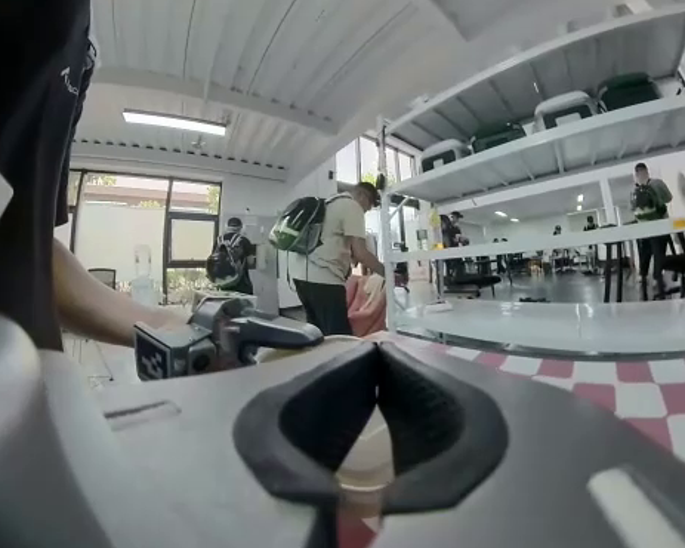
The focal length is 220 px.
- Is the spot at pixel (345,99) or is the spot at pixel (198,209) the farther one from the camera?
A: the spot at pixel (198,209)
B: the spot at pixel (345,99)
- A
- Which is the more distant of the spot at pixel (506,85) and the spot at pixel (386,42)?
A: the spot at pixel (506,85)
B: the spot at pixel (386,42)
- B
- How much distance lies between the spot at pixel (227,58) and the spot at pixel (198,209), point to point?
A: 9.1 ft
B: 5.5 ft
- A
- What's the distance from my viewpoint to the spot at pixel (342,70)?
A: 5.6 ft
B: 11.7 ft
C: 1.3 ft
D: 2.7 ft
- A
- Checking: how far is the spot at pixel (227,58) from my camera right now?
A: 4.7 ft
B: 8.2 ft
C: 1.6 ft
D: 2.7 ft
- A
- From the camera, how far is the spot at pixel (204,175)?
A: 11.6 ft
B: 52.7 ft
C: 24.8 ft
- A
